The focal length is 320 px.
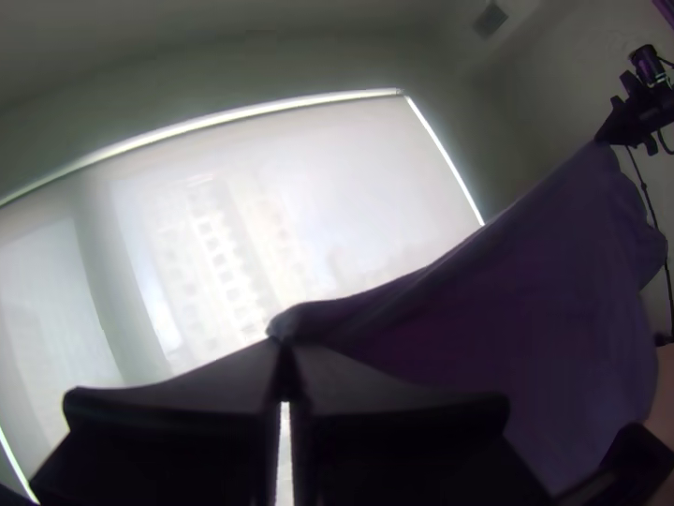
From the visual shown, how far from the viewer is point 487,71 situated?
133.8 cm

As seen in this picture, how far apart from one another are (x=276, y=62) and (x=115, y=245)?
899 millimetres

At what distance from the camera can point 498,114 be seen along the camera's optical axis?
1454 mm

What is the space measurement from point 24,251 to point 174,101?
0.701m

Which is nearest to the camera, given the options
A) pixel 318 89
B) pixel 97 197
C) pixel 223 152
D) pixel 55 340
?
pixel 55 340

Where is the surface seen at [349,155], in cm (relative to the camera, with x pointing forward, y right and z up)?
(110.1, 5.1, 34.2)

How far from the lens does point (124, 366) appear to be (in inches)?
26.89

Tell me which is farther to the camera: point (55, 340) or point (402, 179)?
point (402, 179)

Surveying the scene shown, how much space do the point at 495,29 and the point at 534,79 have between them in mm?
293

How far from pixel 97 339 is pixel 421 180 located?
1.210 metres

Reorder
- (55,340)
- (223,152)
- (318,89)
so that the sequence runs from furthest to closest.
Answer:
1. (318,89)
2. (223,152)
3. (55,340)

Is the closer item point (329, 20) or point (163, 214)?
point (163, 214)

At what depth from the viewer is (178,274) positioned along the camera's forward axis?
2.637ft

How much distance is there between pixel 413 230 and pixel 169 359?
2.869 ft

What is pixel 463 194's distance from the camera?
4.146 feet

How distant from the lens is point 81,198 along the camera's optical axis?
73.8cm

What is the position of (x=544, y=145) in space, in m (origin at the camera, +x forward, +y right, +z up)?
(1.374, 1.112, 0.551)

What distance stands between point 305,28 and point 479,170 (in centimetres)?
97.3

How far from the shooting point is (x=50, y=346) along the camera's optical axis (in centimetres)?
60.2

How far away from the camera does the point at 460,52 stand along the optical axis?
135.9 centimetres

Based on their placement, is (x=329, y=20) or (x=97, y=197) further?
(x=329, y=20)

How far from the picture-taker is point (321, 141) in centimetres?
107.5

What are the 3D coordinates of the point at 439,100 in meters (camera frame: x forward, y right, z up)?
(1.364, 0.510, 0.712)
